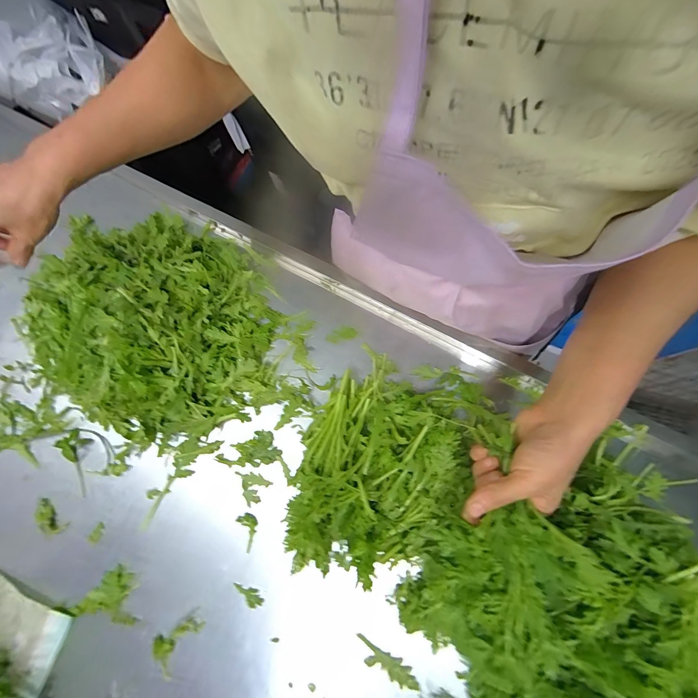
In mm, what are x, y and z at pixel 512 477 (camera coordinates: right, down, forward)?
(133, 104, 265)

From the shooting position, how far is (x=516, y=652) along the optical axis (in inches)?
9.73

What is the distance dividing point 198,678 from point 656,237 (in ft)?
1.778

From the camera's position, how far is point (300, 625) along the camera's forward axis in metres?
0.367

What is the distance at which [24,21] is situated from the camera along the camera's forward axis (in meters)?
0.880

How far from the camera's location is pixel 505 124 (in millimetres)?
160

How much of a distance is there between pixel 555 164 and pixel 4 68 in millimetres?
1367

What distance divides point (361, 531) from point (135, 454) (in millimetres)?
309

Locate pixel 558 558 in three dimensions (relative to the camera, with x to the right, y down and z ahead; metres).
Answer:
(0.157, 0.157, 0.244)

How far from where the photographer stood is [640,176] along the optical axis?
17.3cm

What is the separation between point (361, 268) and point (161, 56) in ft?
0.900

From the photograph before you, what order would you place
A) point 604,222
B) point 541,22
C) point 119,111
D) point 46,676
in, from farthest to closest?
point 46,676 > point 119,111 > point 604,222 > point 541,22

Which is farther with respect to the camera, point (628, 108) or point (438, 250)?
point (438, 250)

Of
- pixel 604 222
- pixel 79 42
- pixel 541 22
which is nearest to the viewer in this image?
pixel 541 22

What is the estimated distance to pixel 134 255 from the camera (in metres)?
0.445

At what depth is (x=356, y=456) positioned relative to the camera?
36.8 cm

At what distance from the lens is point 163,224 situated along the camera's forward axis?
493mm

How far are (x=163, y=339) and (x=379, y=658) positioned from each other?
16.85 inches

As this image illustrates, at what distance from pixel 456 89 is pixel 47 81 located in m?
1.256

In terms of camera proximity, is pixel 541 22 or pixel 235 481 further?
pixel 235 481

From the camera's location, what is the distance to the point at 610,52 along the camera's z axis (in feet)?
0.434

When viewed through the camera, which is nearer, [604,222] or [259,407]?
[604,222]

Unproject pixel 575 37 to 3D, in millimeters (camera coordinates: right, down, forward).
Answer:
(92, -126, 133)
